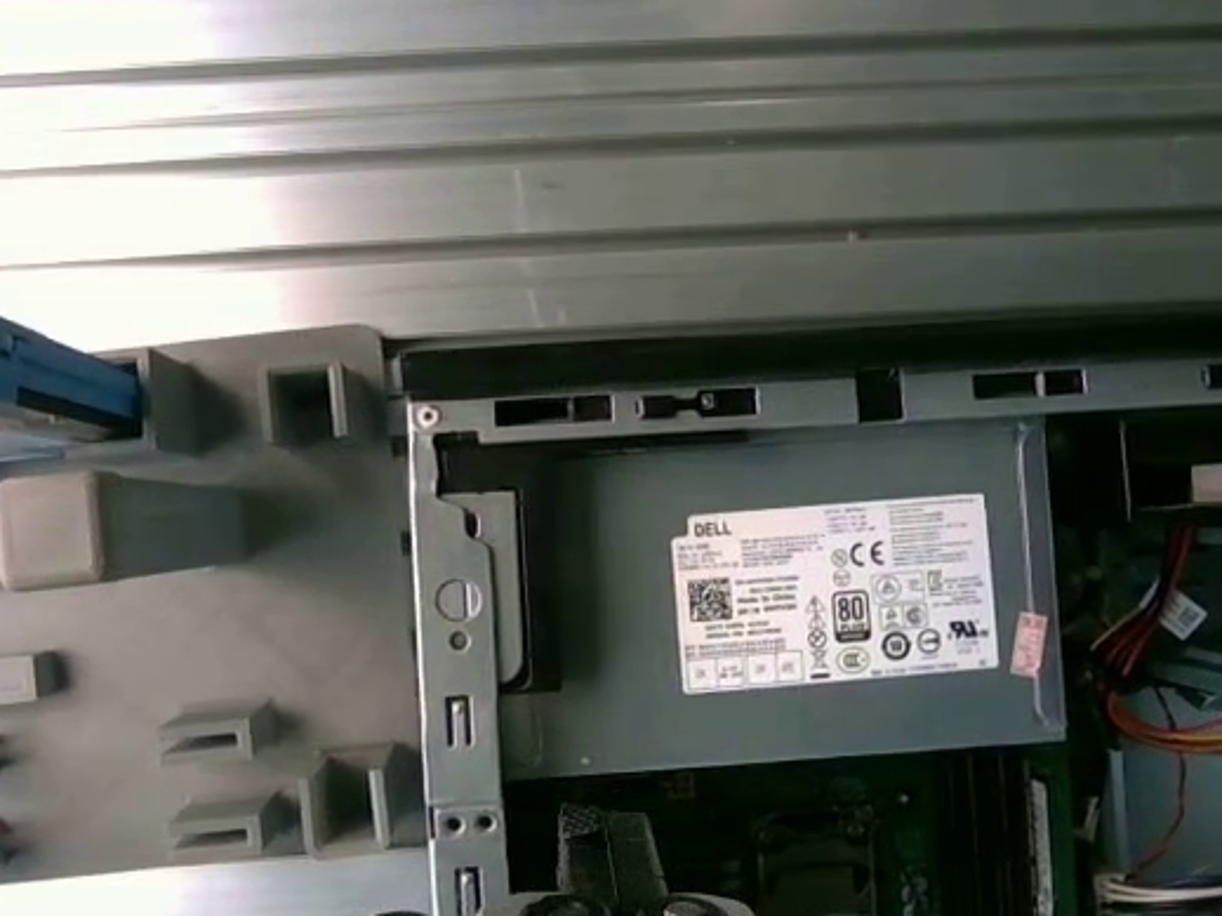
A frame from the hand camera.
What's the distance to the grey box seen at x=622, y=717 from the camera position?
22.1cm
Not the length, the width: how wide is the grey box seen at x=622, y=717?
7.7cm
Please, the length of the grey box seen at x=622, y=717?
12.7cm
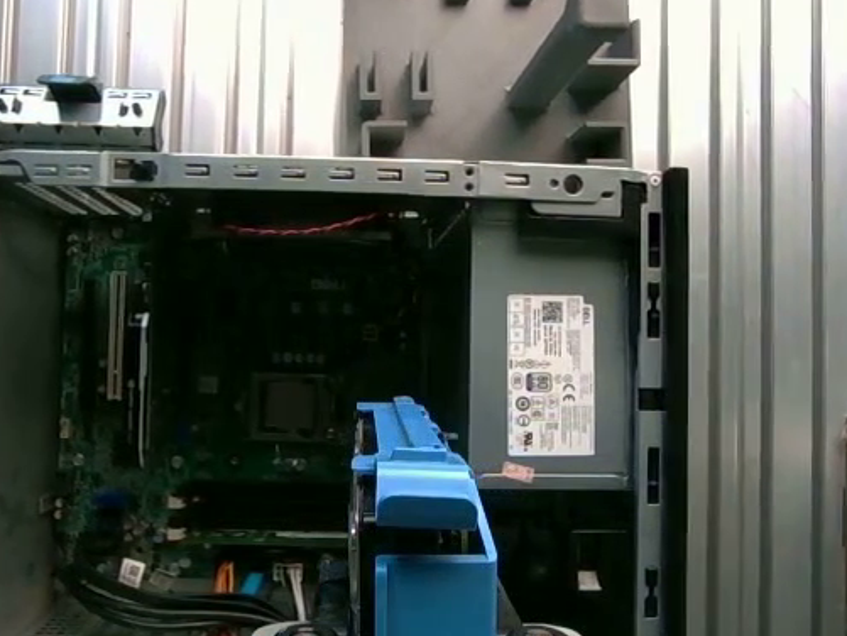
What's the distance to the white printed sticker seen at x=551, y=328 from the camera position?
32.3cm
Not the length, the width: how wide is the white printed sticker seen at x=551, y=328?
4.2cm
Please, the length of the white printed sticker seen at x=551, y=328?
7.7cm
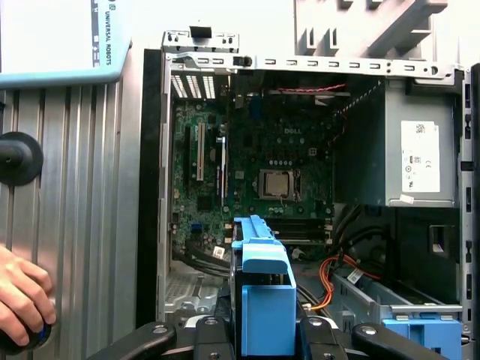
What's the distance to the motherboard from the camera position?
45.1cm
